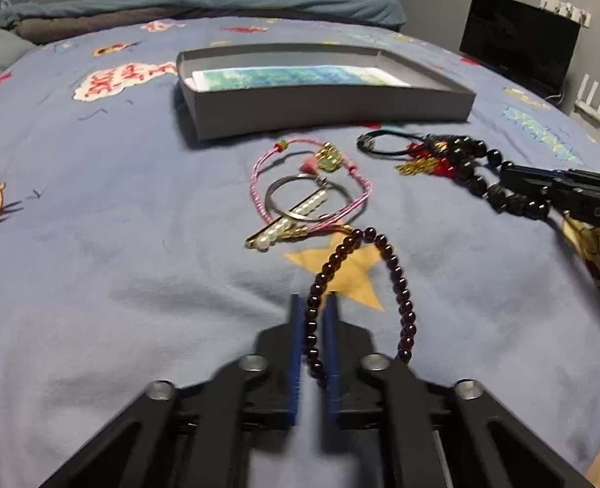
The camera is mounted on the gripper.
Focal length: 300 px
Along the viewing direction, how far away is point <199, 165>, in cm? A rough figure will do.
About 17 centimetres.
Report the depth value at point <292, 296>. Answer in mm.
114 millimetres from the camera.
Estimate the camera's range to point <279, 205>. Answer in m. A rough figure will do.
Close to 0.15 metres.
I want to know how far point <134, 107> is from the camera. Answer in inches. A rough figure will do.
Approximately 9 inches.
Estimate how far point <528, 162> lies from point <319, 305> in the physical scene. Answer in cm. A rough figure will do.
Just about 27 centimetres.
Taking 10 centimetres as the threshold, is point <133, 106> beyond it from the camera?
yes
